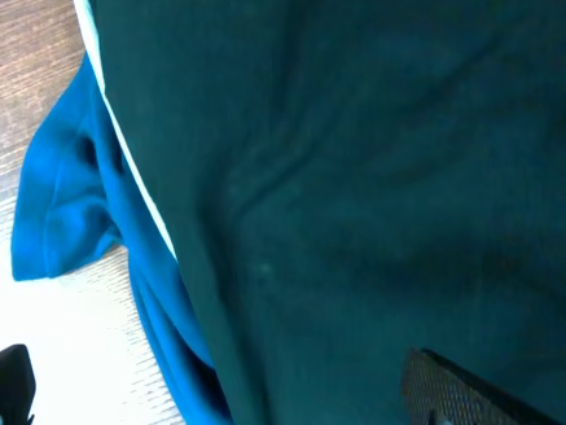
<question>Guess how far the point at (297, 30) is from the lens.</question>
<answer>around 0.172 metres</answer>
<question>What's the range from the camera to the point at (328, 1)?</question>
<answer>around 0.176 metres</answer>
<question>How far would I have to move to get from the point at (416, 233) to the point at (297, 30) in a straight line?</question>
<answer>around 0.094 metres</answer>
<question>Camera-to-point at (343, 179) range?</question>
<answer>around 0.171 metres</answer>
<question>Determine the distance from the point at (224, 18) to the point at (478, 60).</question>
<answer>around 0.105 metres</answer>
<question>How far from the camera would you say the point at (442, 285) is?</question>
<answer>around 0.177 metres</answer>
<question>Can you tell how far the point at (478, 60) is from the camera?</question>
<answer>around 0.183 metres</answer>
